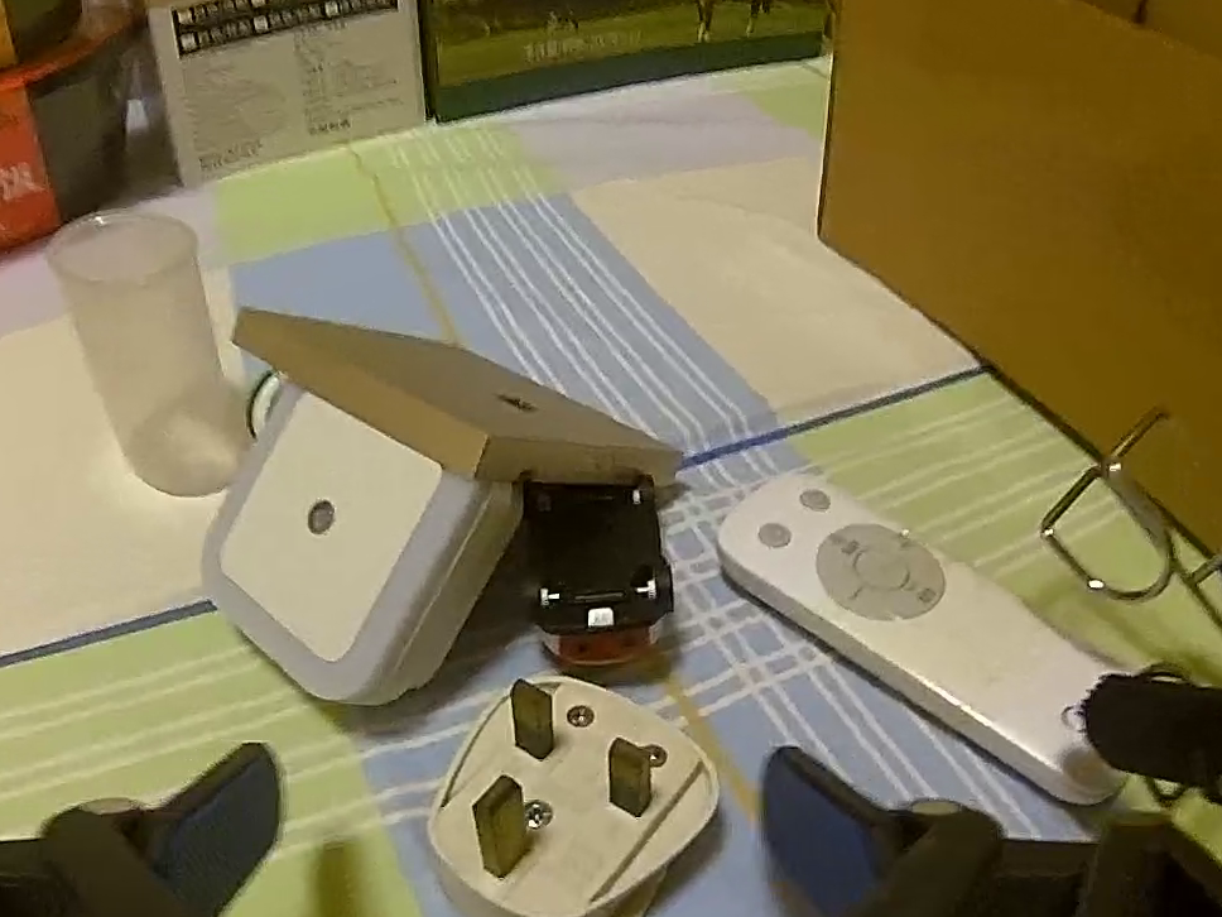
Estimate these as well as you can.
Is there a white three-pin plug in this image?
yes
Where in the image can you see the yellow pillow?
not in the image
